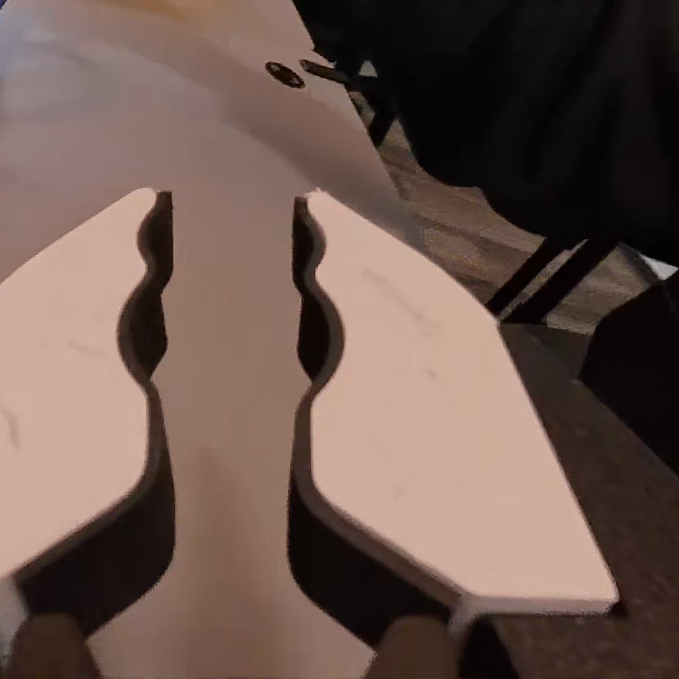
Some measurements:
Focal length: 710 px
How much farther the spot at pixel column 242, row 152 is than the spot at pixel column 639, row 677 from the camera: 0.35 meters.
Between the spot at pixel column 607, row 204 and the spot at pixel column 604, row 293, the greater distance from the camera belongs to the spot at pixel column 604, row 293.
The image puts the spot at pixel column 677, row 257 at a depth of 0.41 meters.
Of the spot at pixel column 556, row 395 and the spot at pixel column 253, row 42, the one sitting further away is the spot at pixel column 253, row 42.
